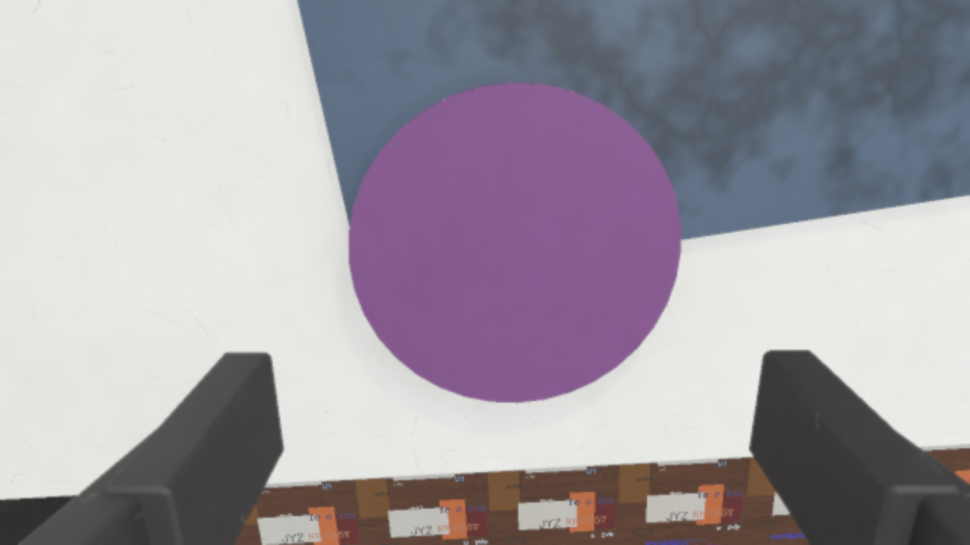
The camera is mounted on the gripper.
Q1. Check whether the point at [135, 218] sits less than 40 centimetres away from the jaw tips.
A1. yes

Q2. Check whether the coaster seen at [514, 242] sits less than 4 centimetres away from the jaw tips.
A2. no

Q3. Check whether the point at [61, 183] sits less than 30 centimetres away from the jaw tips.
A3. yes

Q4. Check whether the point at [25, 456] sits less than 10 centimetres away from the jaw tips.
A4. no

